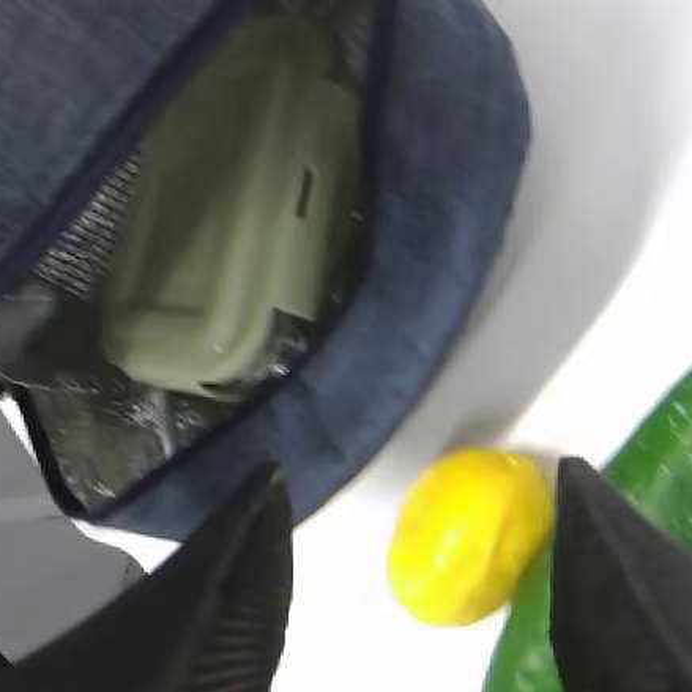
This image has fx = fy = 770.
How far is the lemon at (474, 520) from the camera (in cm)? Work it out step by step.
Actual size ≈ 6.1 cm
Opposite edges: (448, 626), (492, 450)
Size in pixels = √((492 - 448)² + (626 - 450)²) = 181 px
Depth = focal length · actual size / size in pixels = 770 · 6.1 / 181 = 26.0 cm
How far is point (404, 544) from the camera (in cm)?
27.3
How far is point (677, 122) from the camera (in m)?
0.272
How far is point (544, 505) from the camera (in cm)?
25.8
